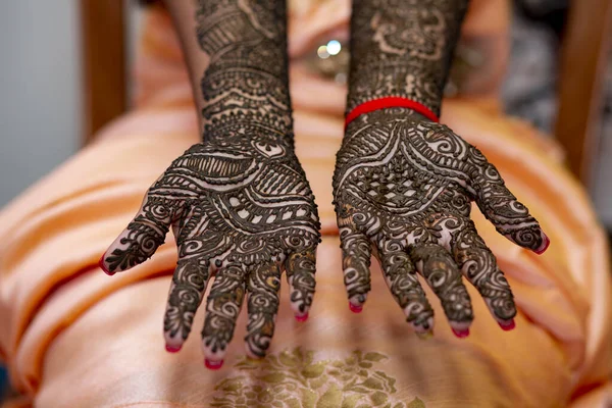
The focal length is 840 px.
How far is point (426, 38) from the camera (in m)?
0.628
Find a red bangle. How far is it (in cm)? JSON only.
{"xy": [390, 105], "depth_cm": 55.9}
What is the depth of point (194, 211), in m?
0.474
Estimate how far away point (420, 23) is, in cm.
63.7
